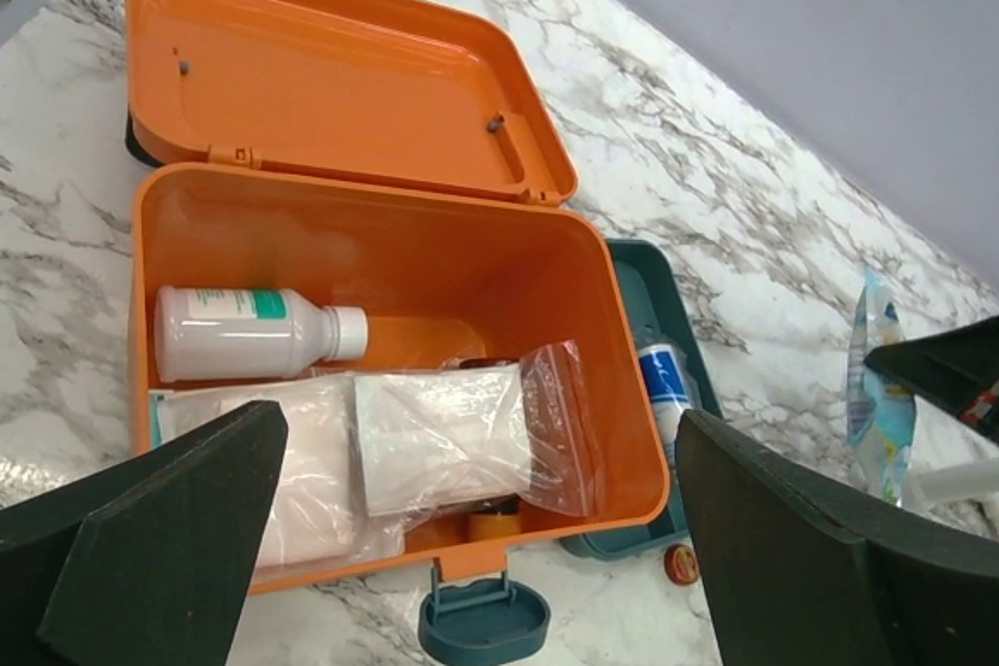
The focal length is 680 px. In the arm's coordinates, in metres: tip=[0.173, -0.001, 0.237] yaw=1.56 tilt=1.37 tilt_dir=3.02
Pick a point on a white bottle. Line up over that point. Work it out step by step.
White bottle: pixel (214, 333)
Spot straight below the gripper: (259, 565)
Error right in the image ≈ -0.045 m
Error up in the image ≈ 0.093 m
Image right, in the arm's axes = (cos(yaw), sin(yaw)) = (cos(1.56), sin(1.56)) = (0.011, 1.000)
Image up, in the arm's axes = (-sin(yaw), cos(yaw)) = (-1.000, 0.011)
Move = error right · image right + error up · image up = -0.045 · (0.011, 1.000) + 0.093 · (-1.000, 0.011) = (-0.093, -0.044) m
Target = tip + move = (0.173, -0.001) + (-0.093, -0.044) = (0.080, -0.045) m
Length of the move = √((-0.093)² + (-0.044)²) = 0.103 m
Lined up before moving (within 0.02 m)? 0.103 ≥ 0.02, so no
